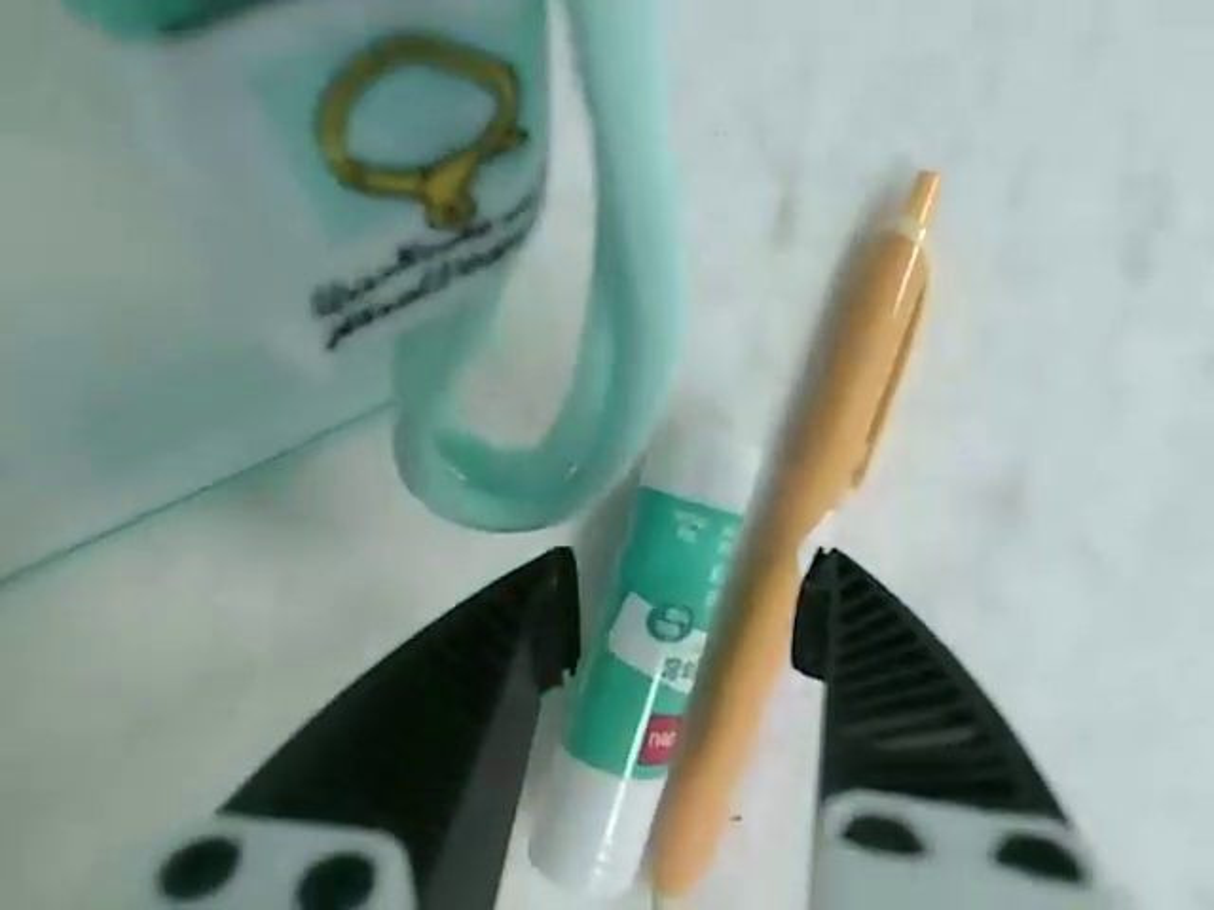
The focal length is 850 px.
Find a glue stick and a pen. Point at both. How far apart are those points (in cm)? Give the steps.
Glue stick: pixel (600, 797), depth ≈ 14.2 cm
Pen: pixel (824, 450), depth ≈ 15.8 cm
Offset in the image plane ≈ 7.1 cm
Depth offset = 15.8 - 14.2 = 1.6 cm
Total distance = sqrt(offset in the image plane^2 + depth offset^2) = sqrt(7.1^2 + 1.6^2) = 7.3 cm
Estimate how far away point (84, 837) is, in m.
0.152
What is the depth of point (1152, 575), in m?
0.172
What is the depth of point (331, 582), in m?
0.155
